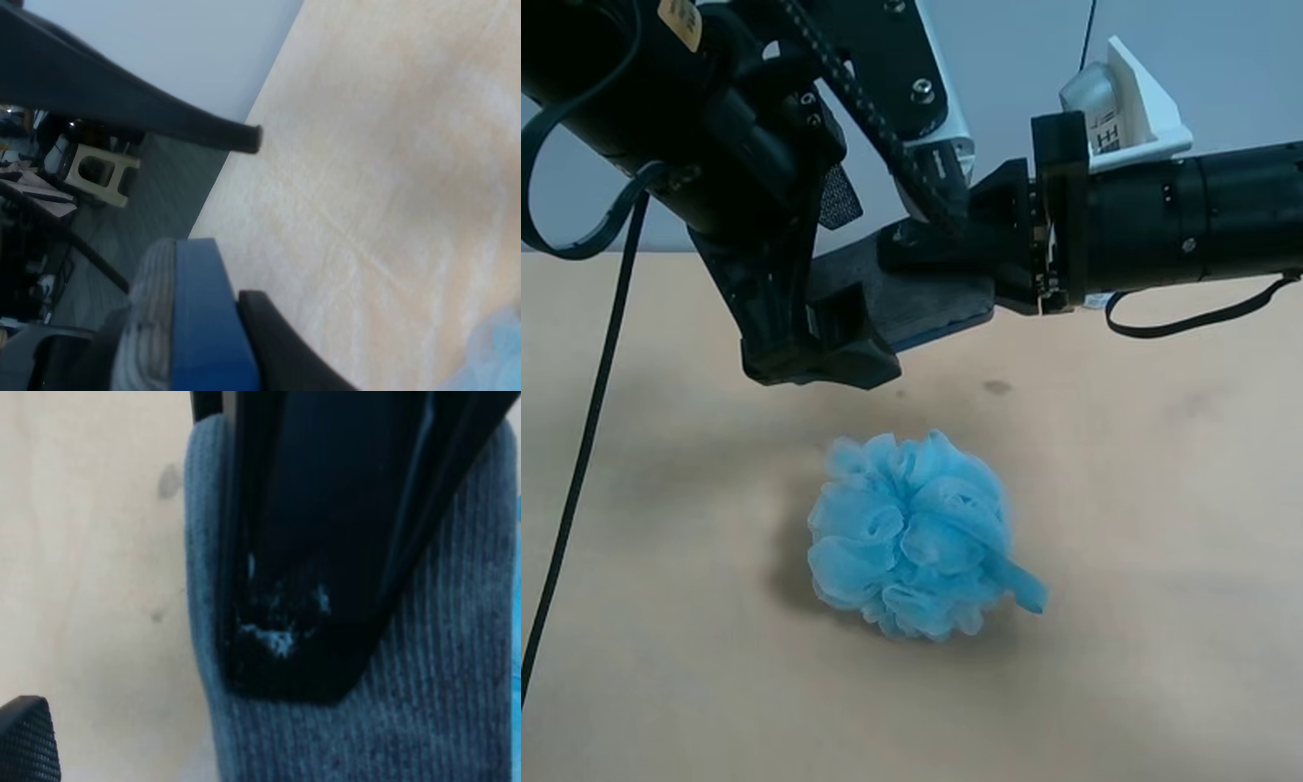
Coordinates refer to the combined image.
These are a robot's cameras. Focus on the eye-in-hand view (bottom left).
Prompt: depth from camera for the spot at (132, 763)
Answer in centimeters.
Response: 38 cm.

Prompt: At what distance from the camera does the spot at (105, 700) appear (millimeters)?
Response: 392 mm.

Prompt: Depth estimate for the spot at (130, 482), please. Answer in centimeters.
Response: 41 cm.

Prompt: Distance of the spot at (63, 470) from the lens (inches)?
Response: 17 in.

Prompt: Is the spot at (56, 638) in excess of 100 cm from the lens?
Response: No.

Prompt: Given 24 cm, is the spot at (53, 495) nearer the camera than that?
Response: No.

